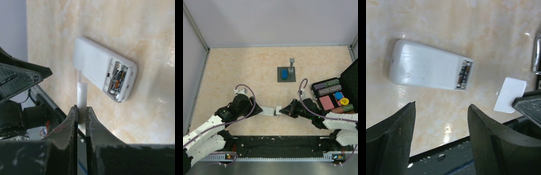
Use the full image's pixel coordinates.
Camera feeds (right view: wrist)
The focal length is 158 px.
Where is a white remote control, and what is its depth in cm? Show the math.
Location: (429, 65)
Endpoints: (425, 86), (435, 48)
Span in the image = √((435 − 425)² + (86 − 48)²) = 39 px
Actual span ≈ 5.2 cm
Distance from the camera = focal length × actual span ÷ span in the image = 158 × 5.2 ÷ 39 = 21.1 cm
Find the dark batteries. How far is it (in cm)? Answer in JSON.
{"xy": [464, 74], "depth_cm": 24.9}
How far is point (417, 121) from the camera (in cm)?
24.2
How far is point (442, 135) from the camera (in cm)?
28.3
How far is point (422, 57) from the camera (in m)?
0.195
